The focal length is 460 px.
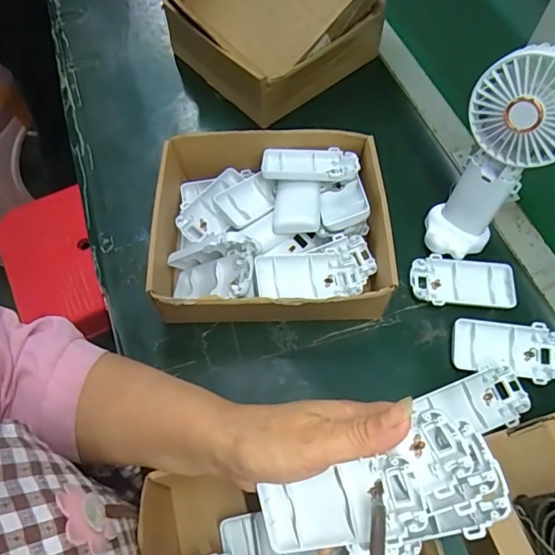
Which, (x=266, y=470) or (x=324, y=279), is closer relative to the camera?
(x=266, y=470)

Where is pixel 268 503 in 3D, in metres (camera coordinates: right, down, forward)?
(-0.006, 0.140, 0.288)

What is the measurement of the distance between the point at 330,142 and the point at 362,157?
36 mm

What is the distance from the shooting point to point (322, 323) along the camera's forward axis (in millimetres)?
441

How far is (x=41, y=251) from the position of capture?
843mm

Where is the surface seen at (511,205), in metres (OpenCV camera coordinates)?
(0.248, -0.077, 0.498)

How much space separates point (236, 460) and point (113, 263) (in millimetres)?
287

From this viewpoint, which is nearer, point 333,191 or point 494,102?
point 494,102

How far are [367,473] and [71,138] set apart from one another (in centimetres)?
50.7

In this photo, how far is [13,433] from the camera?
243mm

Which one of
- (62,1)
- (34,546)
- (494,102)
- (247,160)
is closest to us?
(34,546)

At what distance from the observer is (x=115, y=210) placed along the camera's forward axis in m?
0.508

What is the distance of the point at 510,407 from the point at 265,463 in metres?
0.247

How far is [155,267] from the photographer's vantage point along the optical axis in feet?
1.357

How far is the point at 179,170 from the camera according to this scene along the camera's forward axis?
0.487m

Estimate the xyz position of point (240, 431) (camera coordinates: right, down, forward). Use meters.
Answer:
(-0.022, 0.092, 0.276)

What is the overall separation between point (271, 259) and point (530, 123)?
0.754 feet

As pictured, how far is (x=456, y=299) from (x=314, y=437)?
0.249 meters

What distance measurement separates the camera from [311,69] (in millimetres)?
523

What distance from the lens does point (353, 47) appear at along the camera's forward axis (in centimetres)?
55.7

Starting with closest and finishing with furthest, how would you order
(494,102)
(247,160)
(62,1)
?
(494,102) → (247,160) → (62,1)

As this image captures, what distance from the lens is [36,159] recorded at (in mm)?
1455
